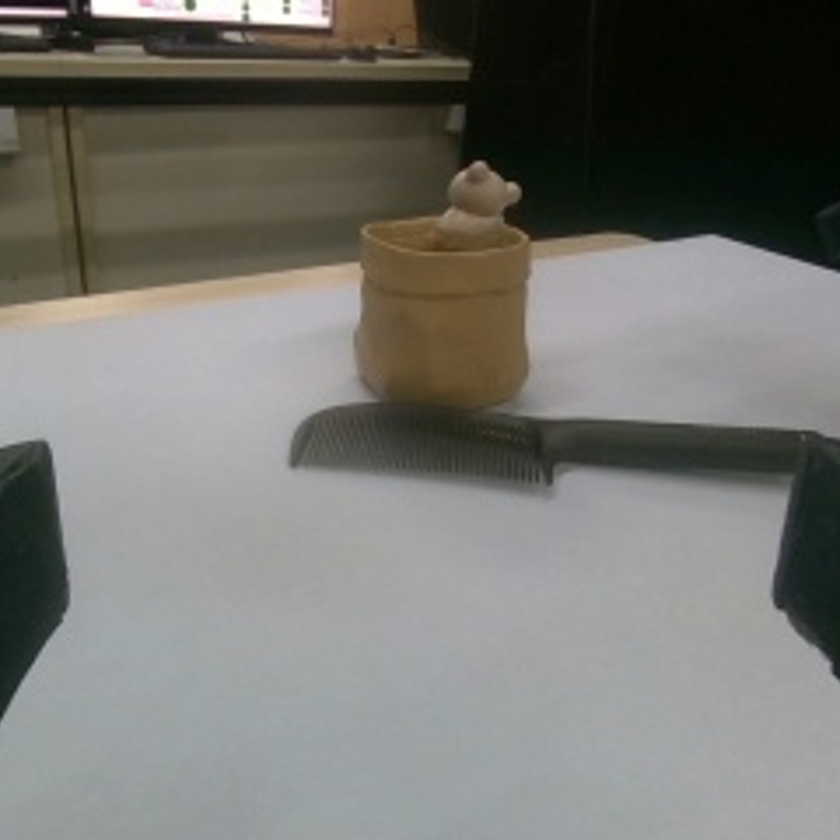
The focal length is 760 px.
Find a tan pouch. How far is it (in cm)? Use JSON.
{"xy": [439, 337], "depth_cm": 33.6}
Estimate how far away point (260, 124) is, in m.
1.553
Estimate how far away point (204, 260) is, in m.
1.627
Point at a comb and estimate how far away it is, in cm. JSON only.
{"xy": [372, 435], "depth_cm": 32.9}
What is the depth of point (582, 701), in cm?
21.1
